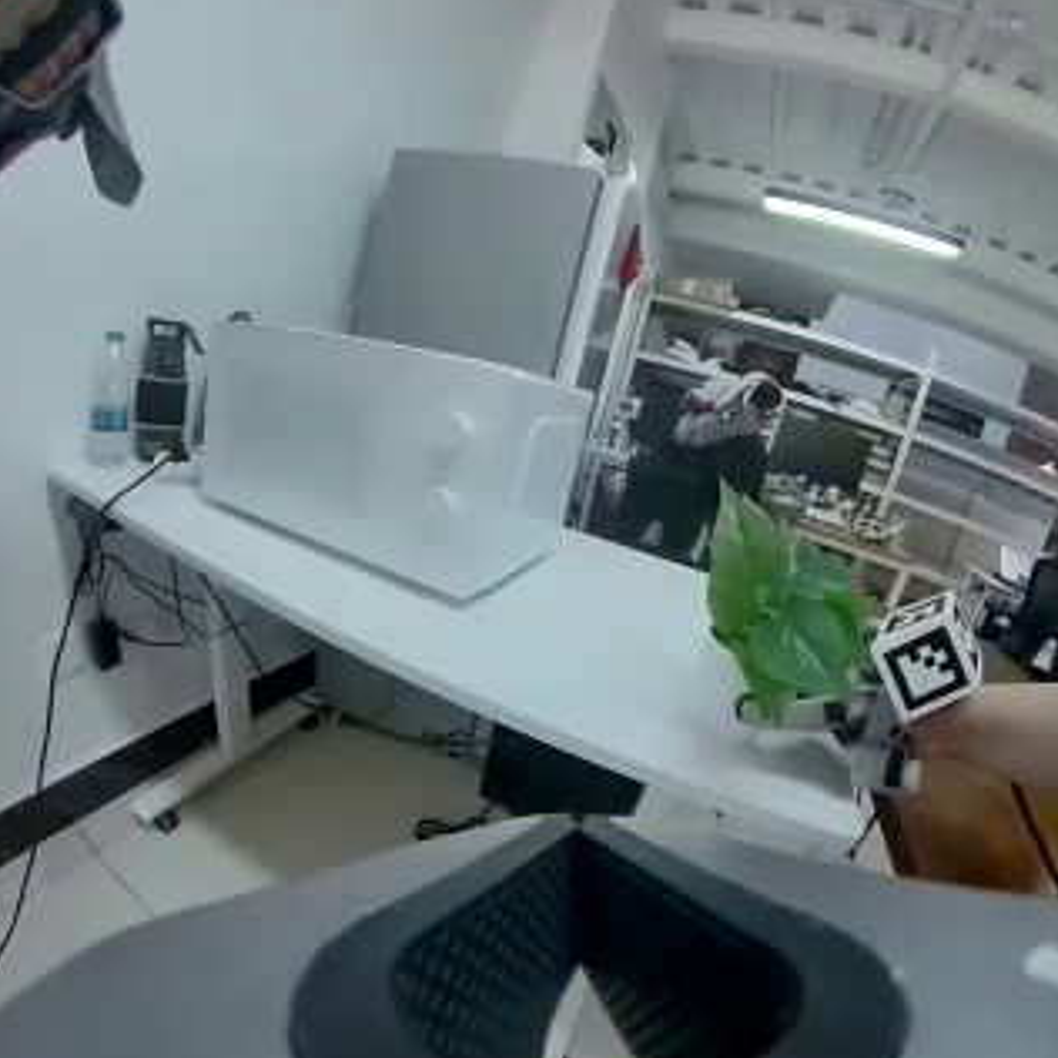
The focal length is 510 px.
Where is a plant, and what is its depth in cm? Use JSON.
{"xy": [791, 604], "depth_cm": 35.6}
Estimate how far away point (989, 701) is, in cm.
32.9
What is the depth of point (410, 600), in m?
0.524
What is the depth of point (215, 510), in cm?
60.3
